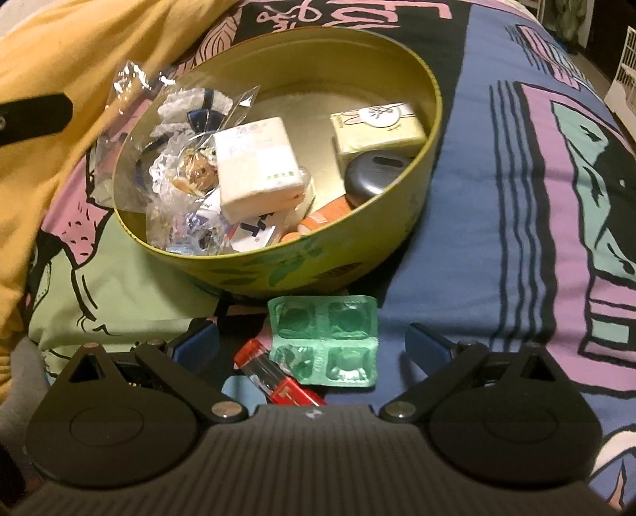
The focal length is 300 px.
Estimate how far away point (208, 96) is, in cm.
26.6
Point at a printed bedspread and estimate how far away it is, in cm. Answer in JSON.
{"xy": [520, 249], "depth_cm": 17.7}
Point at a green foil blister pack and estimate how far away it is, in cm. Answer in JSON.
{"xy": [323, 339], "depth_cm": 18.6}
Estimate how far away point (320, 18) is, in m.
0.422
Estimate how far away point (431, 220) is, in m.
0.212
